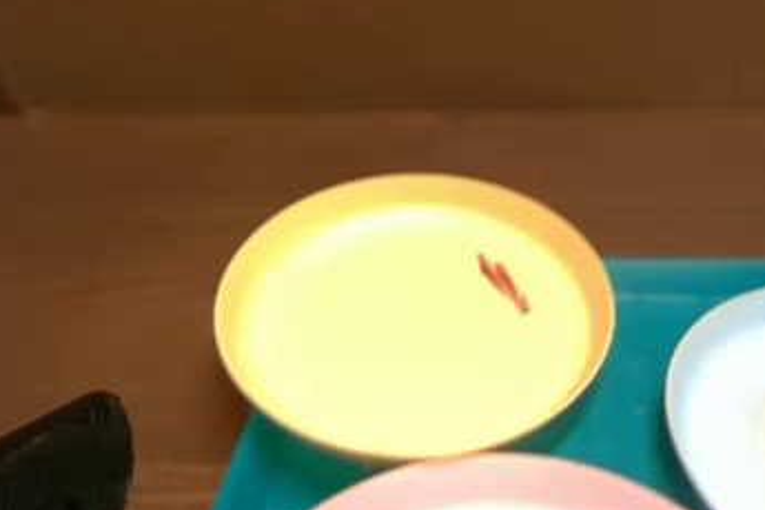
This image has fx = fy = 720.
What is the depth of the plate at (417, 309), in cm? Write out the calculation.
Real size ≈ 18.0 cm
Edge pixels: (216, 318), (613, 318)
Apparent size = 613 - 216 = 397 px
Depth = focal length × real size / apparent size = 720 × 18.0 / 397 = 32.6 cm
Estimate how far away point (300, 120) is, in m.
0.605
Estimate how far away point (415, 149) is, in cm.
55.5
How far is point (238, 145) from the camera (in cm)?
56.9
